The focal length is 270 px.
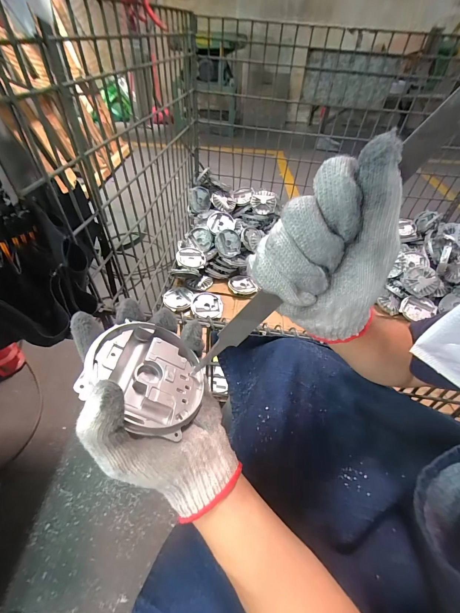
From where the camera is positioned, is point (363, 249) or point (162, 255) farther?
point (162, 255)

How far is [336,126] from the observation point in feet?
3.505

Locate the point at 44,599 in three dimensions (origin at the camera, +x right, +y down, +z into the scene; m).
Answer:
(-0.387, 0.612, 0.573)

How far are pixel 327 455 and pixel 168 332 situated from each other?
0.894 ft

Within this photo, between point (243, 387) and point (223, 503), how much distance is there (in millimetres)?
229

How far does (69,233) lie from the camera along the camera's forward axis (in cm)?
47.7

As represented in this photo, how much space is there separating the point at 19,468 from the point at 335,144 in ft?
4.925

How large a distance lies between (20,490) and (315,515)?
777 mm

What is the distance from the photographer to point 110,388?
193mm

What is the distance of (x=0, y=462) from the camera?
75.4 cm

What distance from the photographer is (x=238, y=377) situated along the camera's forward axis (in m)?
0.476

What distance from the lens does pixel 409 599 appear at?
0.988 ft

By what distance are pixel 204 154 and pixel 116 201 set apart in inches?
32.99

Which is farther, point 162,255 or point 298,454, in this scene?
point 162,255

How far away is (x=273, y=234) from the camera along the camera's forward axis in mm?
197

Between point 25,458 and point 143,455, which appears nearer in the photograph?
point 143,455

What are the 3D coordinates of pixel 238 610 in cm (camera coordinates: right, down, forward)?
(0.7, 26.2, 23.7)

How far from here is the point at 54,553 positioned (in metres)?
0.616

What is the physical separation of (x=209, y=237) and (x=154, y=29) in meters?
0.613

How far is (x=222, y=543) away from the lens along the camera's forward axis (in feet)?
0.729

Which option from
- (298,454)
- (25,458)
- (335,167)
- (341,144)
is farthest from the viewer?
(341,144)

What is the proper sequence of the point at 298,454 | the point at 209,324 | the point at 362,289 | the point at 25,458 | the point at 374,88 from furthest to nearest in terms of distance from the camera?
the point at 374,88 → the point at 25,458 → the point at 209,324 → the point at 298,454 → the point at 362,289

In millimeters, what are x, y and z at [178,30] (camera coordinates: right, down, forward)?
(-189, -1011, 1005)
